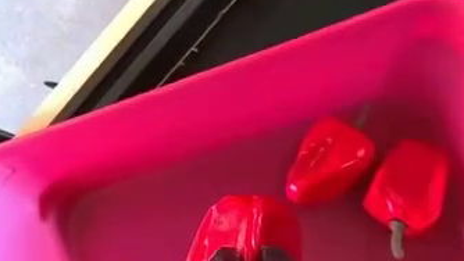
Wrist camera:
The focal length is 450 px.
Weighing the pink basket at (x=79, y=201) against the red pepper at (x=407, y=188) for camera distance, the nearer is the red pepper.
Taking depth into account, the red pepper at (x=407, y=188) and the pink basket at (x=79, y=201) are 13.8 centimeters apart.
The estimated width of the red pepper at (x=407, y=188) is 3.3 centimeters.
